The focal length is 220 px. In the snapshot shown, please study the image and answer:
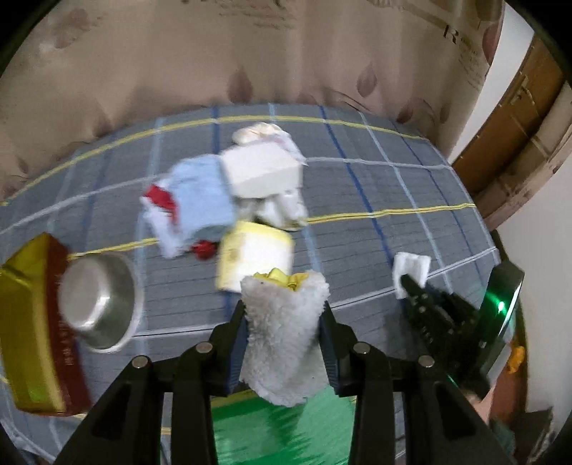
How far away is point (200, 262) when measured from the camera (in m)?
0.229

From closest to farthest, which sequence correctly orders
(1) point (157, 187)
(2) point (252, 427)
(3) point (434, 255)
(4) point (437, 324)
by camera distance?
1. (2) point (252, 427)
2. (4) point (437, 324)
3. (1) point (157, 187)
4. (3) point (434, 255)

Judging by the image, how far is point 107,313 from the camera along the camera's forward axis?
0.160m

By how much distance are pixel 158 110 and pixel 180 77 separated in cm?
7.7

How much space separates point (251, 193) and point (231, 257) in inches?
2.50

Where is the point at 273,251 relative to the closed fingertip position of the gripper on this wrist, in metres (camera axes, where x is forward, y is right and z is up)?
(0.089, -0.009, 0.029)

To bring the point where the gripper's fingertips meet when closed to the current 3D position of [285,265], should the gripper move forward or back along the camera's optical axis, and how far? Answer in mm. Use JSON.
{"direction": "forward", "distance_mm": 95}

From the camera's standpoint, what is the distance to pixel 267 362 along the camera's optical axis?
0.108 m

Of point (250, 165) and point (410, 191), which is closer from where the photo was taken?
point (250, 165)

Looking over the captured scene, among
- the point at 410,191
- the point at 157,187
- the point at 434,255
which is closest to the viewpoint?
the point at 157,187

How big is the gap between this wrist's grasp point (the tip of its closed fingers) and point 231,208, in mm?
111

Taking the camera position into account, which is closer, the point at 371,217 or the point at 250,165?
the point at 250,165

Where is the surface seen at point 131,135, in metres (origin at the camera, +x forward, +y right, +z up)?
(0.294, -0.277, 0.205)

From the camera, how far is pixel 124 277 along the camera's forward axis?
0.641 ft

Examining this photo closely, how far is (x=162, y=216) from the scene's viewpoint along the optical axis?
0.749 feet

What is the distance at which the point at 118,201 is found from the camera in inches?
9.75

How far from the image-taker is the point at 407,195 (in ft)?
1.069

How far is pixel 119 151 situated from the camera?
282mm

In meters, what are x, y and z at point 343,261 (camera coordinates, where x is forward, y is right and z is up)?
(0.254, 0.073, -0.018)

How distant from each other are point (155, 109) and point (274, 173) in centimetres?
30.5

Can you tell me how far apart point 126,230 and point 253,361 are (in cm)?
23.8

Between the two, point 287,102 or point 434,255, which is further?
point 287,102

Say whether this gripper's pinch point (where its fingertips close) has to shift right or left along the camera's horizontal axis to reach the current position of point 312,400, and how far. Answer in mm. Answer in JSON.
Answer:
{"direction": "right", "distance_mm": 23}

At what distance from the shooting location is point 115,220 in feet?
0.771

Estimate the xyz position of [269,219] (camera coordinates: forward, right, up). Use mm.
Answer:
(234, -14, 29)

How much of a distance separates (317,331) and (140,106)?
1.438ft

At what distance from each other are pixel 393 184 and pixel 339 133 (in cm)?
13.8
